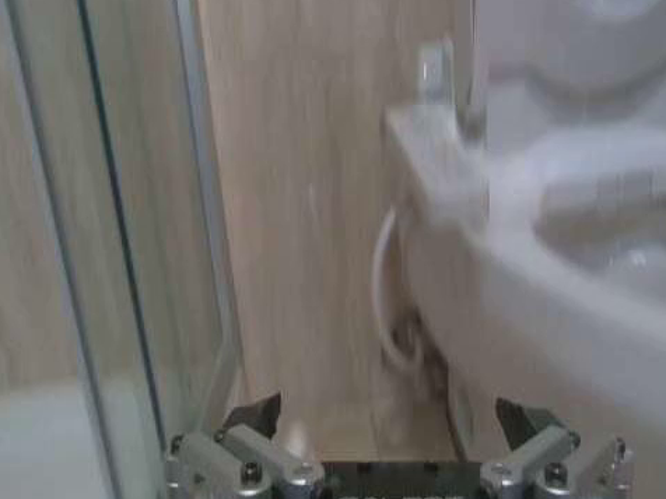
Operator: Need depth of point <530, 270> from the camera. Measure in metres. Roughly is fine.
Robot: 0.46 metres
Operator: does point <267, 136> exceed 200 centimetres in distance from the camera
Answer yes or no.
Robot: no
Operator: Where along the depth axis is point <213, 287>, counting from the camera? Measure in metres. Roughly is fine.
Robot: 0.89 metres
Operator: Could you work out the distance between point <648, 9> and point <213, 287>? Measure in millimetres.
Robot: 763 millimetres
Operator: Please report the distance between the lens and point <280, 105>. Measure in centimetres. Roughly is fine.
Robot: 86 centimetres
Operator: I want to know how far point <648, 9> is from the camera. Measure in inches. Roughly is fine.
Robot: 21 inches
